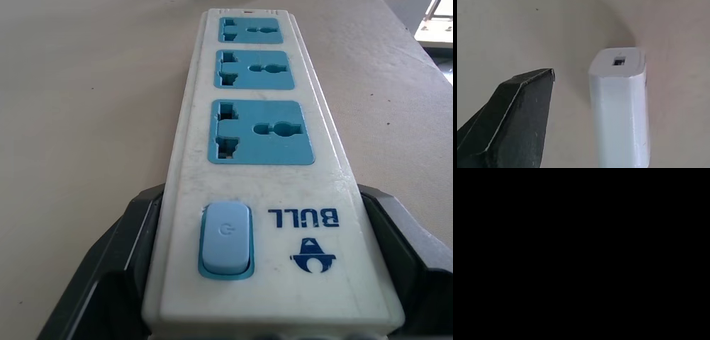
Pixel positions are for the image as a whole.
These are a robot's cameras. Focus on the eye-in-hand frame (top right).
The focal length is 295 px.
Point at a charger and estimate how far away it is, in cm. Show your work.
Pixel: (619, 107)
Opposite edges: (594, 115), (647, 113)
Size in the image = √((647 - 594)² + (115 - 113)²) = 53 px
Physical size ≈ 2.2 cm
Depth = focal length × physical size / size in the image = 295 × 2.2 / 53 = 12.2 cm
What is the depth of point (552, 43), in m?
0.15
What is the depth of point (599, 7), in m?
0.14
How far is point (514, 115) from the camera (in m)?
0.07
